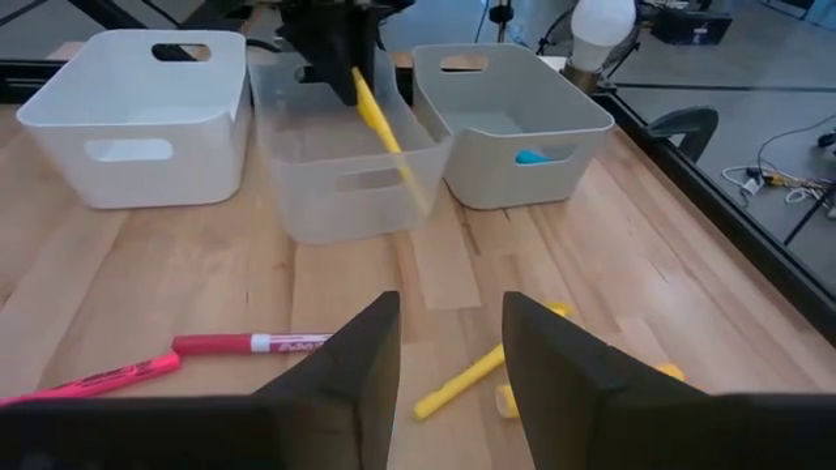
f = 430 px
How far does the arm still need to advance before the fingertips are even with the red marker at column 248, row 344? Round it. Answer: approx. 5 inches
I need to line up with the red marker at column 248, row 344. How far sideways? Round it. Answer: left 4 inches
My camera shows the red marker at column 248, row 344; should I move up or down in this frame to point straight at it? Answer: down
